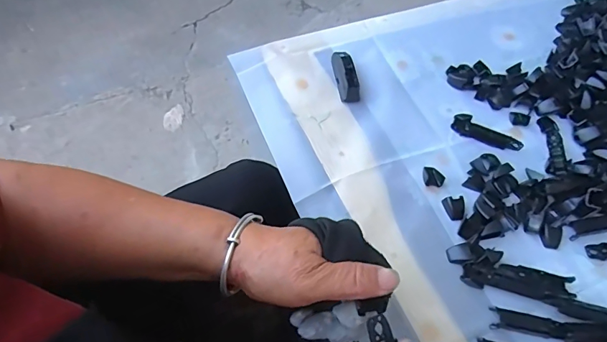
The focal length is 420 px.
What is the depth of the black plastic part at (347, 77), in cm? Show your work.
Endpoints: (339, 51), (352, 102)
Real span ~ 6.2 cm
Apparent span = sqrt((352 - 339)**2 + (102 - 51)**2) = 53 px
Distance = focal length * real span / apparent span = 420 * 6.2 / 53 = 49.1 cm
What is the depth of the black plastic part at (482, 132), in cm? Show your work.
Endpoints: (453, 121), (523, 145)
Real span ~ 8.3 cm
Apparent span = sqrt((523 - 453)**2 + (145 - 121)**2) = 74 px
Distance = focal length * real span / apparent span = 420 * 8.3 / 74 = 47.1 cm
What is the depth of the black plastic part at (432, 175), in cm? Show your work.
Endpoints: (422, 177), (445, 177)
Real span ~ 2.3 cm
Apparent span = 445 - 422 = 23 px
Distance = focal length * real span / apparent span = 420 * 2.3 / 23 = 42.0 cm
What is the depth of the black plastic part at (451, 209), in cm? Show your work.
Endpoints: (451, 196), (451, 220)
Real span ~ 2.4 cm
Apparent span = 220 - 196 = 24 px
Distance = focal length * real span / apparent span = 420 * 2.4 / 24 = 42.0 cm
